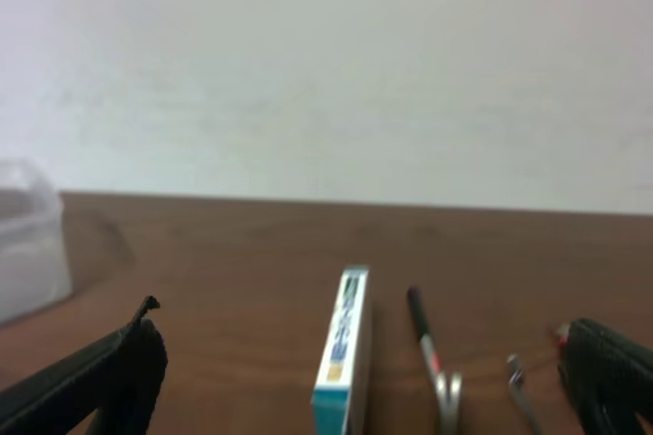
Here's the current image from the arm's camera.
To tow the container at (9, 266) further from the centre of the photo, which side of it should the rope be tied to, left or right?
Left.

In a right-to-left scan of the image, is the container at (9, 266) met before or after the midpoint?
After.

